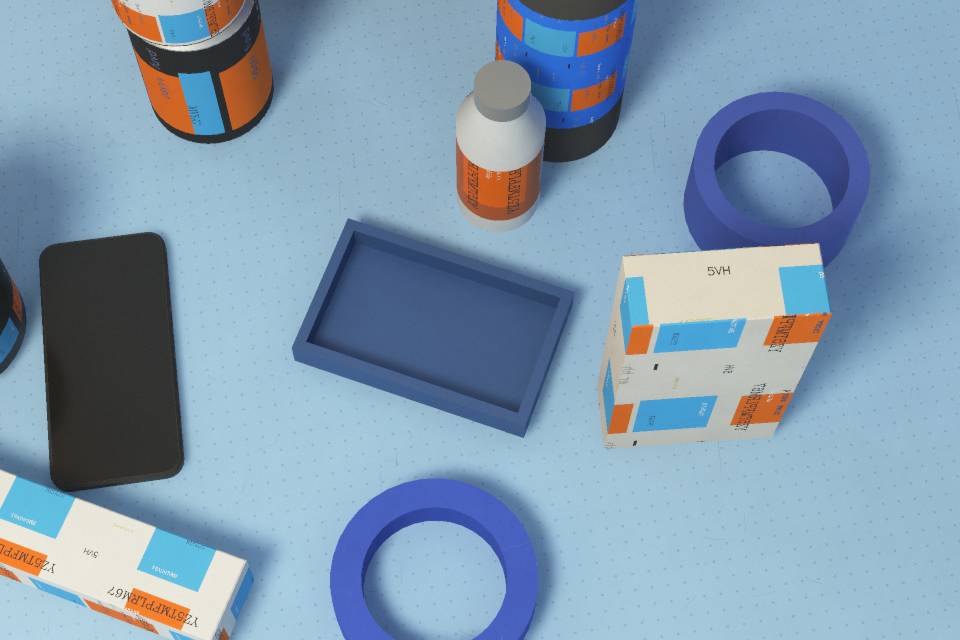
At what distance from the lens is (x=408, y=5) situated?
1062 mm

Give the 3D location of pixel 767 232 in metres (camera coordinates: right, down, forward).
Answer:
(0.159, -0.048, 0.948)

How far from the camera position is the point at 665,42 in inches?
41.45

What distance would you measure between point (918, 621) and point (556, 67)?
352 mm

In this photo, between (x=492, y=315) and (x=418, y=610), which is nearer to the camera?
(x=418, y=610)

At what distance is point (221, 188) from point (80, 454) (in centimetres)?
18.1

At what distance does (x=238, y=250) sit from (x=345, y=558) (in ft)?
0.67

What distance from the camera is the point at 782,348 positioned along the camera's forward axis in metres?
0.83

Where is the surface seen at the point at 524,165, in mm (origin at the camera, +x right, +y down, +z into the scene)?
(24, -84, 934)

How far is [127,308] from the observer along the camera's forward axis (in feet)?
3.18

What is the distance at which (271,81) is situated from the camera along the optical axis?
1.02m

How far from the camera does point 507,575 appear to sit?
0.89m

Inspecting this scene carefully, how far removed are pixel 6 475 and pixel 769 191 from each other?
18.15 inches

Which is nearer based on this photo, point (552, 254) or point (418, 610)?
point (418, 610)

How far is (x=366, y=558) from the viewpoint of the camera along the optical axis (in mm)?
904

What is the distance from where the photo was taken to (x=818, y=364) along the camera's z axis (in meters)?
0.97

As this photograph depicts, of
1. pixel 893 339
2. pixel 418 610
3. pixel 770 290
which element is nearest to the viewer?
pixel 770 290
